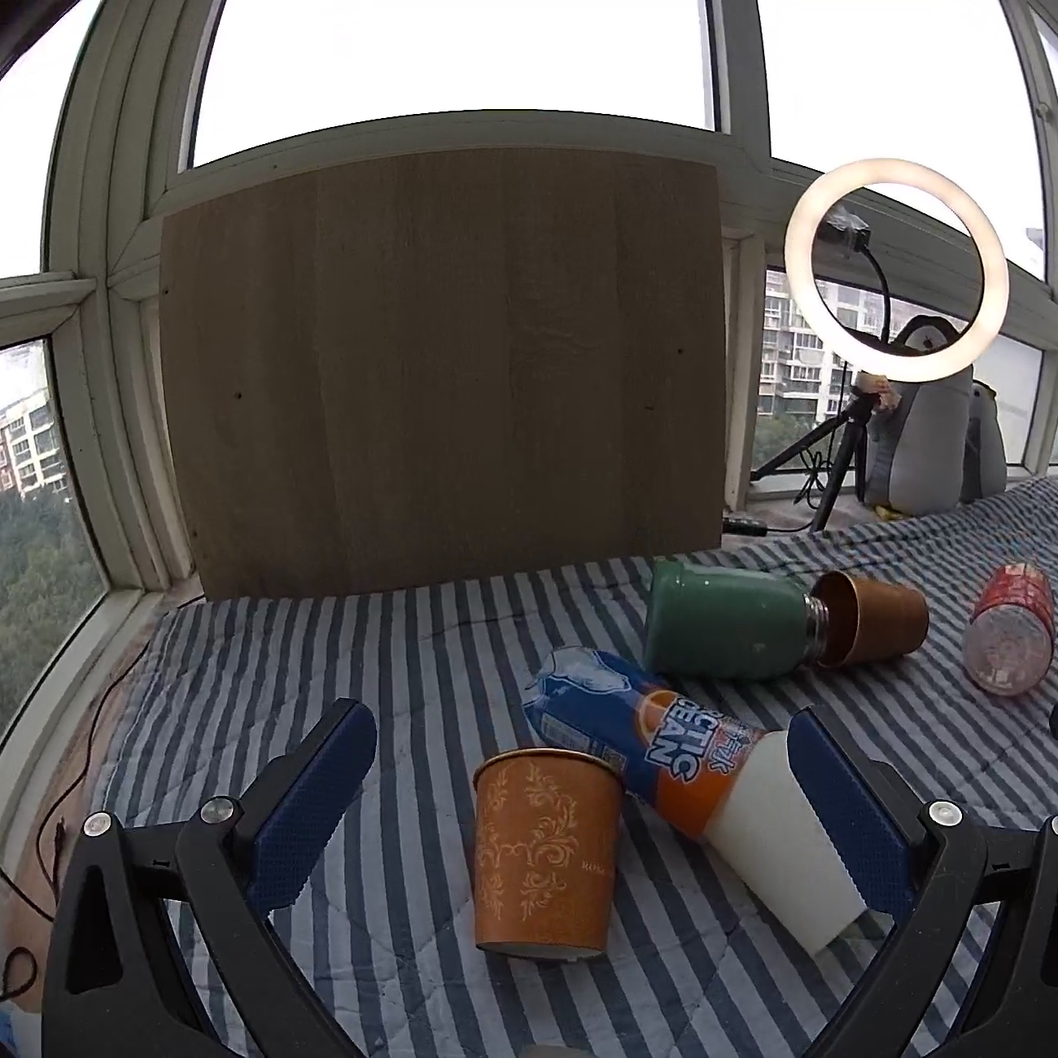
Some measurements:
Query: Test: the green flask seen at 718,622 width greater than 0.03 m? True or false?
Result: true
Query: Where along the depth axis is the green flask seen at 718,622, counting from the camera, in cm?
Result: 31.0 cm
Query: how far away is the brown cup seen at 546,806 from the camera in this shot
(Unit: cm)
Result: 18.8 cm
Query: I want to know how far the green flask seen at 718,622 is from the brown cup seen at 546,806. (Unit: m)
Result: 0.170 m
